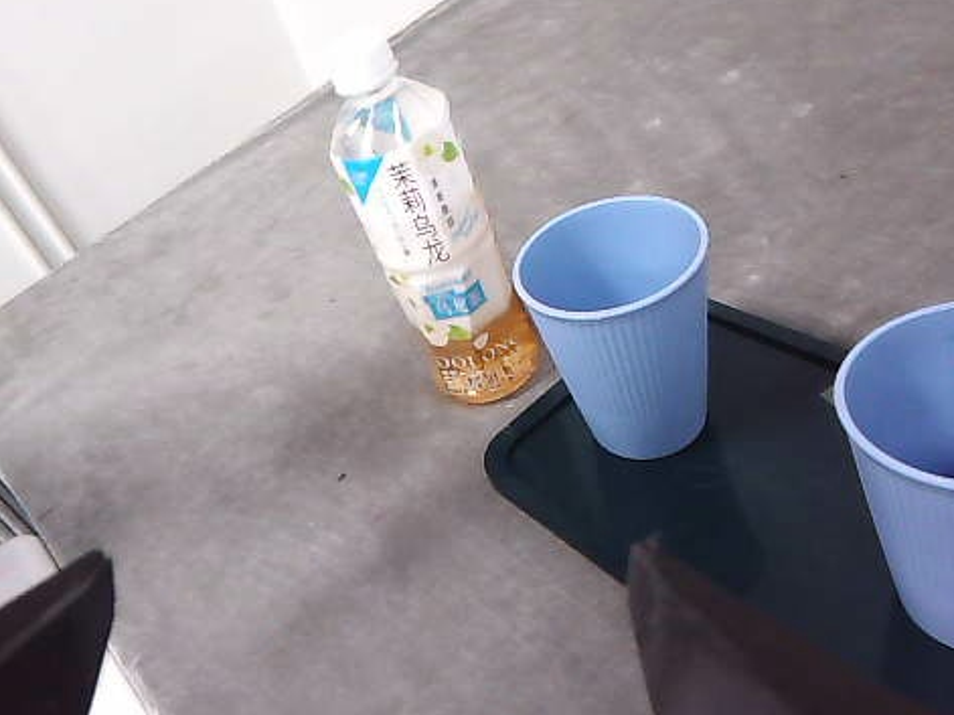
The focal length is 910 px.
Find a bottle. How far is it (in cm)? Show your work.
Location: (398, 152)
Opposite edges: (368, 240), (480, 197)
Size in the image = sqrt((480 - 368)^2 + (240 - 197)^2) = 120 px
Actual size: about 5.7 cm
Depth = focal length * actual size / size in the image = 910 * 5.7 / 120 = 43.2 cm
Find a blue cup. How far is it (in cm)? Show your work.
Location: (608, 278)
Opposite edges: (611, 199), (611, 450)
Size in the image = 450 - 199 = 251 px
Actual size: about 11.9 cm
Depth = focal length * actual size / size in the image = 910 * 11.9 / 251 = 43.1 cm
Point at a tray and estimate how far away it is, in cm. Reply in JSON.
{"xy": [756, 503], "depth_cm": 40.1}
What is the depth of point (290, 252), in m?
0.720
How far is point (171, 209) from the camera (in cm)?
86.3
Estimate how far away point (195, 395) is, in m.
0.625
